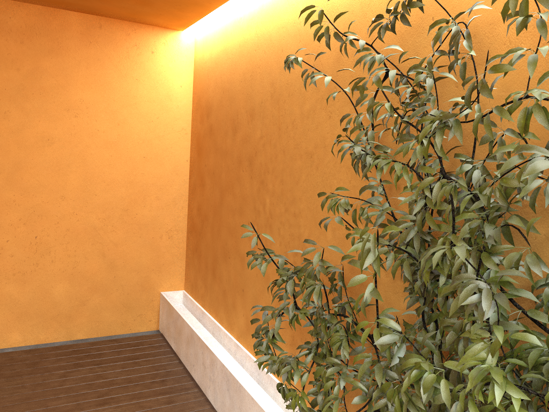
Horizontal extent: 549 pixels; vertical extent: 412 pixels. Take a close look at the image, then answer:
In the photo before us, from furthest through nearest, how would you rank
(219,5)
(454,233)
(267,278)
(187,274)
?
1. (187,274)
2. (219,5)
3. (267,278)
4. (454,233)

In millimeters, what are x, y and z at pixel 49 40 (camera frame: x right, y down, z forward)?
(-1946, -1428, 4105)

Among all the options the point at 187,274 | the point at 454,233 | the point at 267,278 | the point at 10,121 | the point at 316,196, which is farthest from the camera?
the point at 187,274

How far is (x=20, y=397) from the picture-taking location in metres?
3.44

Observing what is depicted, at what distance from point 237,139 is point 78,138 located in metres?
1.60

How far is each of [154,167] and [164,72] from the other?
921 mm

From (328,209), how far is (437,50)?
744mm

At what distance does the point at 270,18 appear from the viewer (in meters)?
3.25

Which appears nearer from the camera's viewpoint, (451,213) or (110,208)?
(451,213)

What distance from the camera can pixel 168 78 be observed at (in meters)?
4.61

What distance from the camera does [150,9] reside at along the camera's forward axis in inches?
156

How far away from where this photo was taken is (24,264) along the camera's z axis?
4.24 metres

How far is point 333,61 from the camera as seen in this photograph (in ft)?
8.50

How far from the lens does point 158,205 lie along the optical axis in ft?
15.5

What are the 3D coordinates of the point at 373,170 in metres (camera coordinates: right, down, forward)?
(0.48, -0.17, 2.29)

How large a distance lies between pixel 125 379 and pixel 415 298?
293 centimetres

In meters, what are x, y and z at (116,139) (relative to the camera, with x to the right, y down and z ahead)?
(-1.48, -0.62, 4.47)

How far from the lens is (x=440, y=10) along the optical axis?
1922 millimetres

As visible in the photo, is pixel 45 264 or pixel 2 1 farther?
pixel 45 264

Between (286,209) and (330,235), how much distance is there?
51 cm

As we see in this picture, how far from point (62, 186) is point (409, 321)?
3.42 m

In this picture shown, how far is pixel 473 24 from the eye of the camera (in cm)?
178

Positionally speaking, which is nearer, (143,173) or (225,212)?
(225,212)
